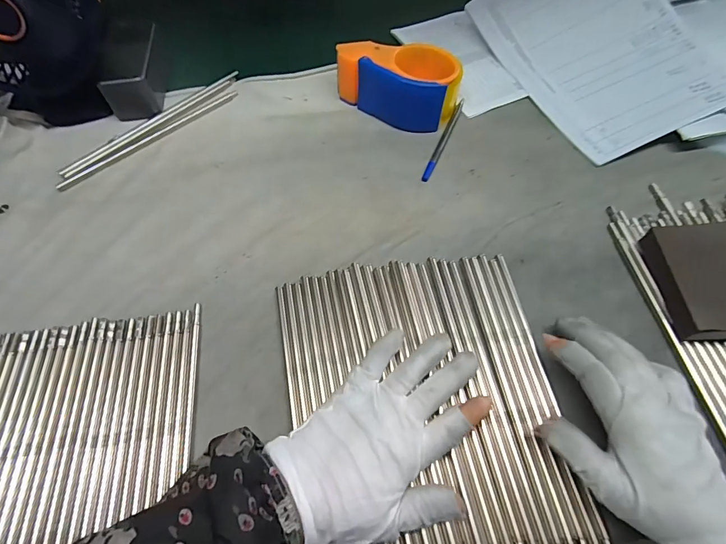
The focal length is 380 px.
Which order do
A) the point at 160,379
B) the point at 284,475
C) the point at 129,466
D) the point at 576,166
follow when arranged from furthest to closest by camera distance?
the point at 576,166, the point at 160,379, the point at 129,466, the point at 284,475

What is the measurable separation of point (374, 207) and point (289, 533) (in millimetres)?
282

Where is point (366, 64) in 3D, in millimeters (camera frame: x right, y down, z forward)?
(4, -229, 417)

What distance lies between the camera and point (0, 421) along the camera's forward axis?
0.958 ft

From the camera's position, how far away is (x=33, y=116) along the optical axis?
0.455 m

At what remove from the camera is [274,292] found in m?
0.341

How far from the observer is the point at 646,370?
261mm

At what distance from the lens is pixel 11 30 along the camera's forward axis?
370 mm

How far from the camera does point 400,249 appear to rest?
0.358 meters

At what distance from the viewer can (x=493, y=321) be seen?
1.047ft

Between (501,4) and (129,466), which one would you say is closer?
(129,466)

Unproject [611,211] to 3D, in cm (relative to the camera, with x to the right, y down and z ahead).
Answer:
(24.8, -6.1, 37.7)

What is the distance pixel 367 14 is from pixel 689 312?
64.6cm

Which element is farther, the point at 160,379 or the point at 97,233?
the point at 97,233

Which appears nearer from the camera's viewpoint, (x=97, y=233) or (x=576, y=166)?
(x=97, y=233)

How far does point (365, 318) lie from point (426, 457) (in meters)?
0.115

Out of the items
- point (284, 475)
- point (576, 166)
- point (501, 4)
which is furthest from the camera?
point (501, 4)

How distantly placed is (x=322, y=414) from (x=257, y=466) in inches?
2.18

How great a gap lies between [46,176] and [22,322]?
17.3cm

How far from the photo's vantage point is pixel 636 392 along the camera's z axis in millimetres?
244

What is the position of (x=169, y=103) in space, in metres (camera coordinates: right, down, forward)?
(-0.243, -0.212, 0.476)

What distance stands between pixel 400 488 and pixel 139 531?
0.466ft

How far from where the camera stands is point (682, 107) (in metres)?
0.424
